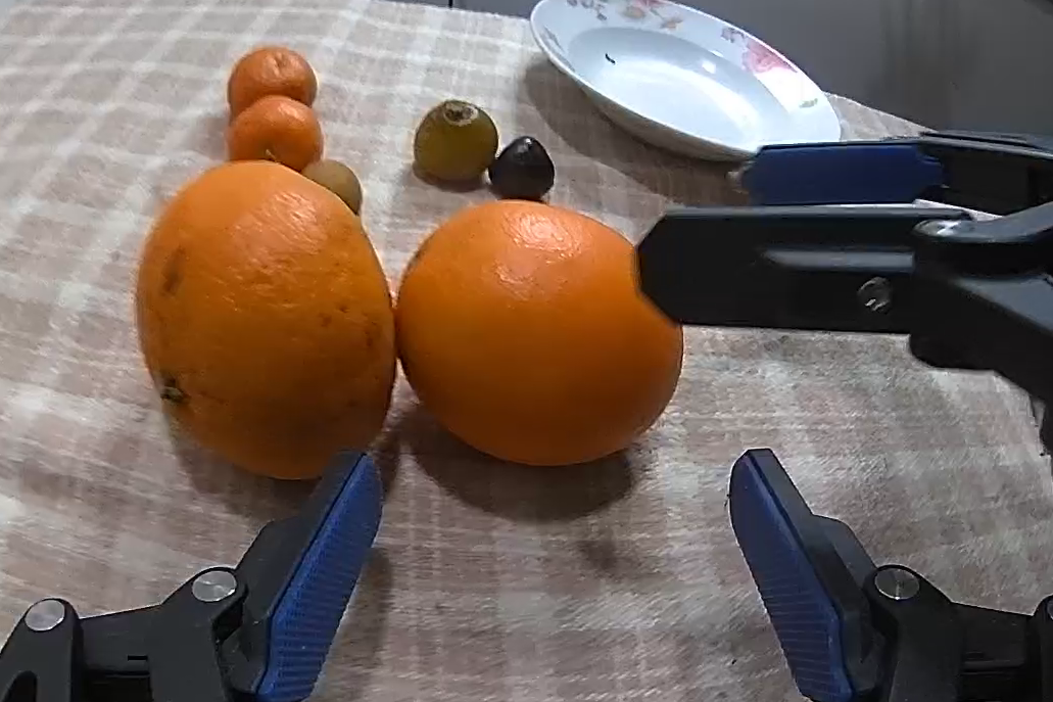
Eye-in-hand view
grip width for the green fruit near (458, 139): 3 centimetres
